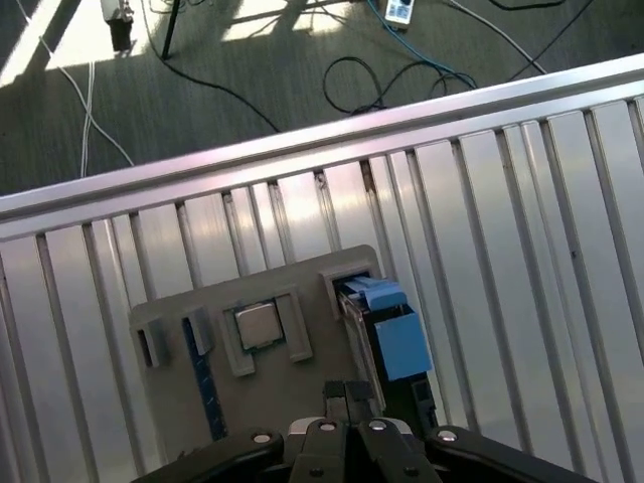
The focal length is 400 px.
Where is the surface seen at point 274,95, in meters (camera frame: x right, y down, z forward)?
(-0.136, -0.452, 1.192)

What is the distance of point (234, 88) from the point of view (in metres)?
1.190

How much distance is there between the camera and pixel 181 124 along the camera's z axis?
1187mm

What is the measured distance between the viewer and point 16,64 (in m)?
1.185

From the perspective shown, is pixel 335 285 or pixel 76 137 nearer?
pixel 335 285

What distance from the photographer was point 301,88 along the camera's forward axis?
3.915 feet

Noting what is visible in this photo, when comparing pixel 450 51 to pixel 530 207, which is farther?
pixel 450 51

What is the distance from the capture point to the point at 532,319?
0.339m

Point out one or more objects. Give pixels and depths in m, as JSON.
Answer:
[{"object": "grey tray", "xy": [166, 414], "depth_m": 0.325}, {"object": "chip", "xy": [257, 327], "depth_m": 0.315}]

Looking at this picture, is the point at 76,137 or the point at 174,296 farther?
the point at 76,137

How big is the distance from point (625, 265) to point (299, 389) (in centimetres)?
29.9

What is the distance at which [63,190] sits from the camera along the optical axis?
33.1cm

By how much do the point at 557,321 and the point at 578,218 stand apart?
90mm

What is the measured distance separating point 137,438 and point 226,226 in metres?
0.193

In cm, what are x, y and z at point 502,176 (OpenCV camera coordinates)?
(15.7, -6.0, 34.2)

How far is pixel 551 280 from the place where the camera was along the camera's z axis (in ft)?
1.116

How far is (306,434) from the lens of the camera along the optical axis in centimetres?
11.1

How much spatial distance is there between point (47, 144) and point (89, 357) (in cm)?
112.7
